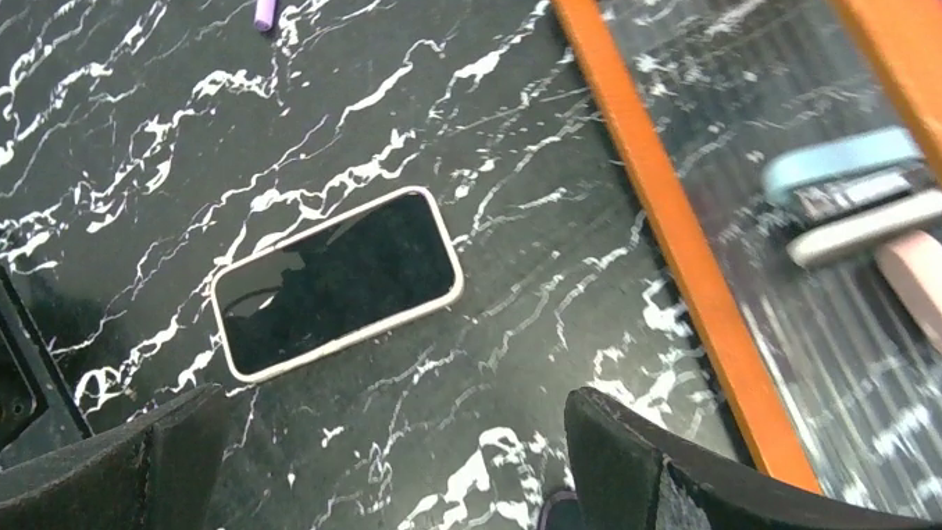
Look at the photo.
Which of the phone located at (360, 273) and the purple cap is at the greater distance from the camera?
purple cap
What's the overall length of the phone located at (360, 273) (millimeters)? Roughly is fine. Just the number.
154
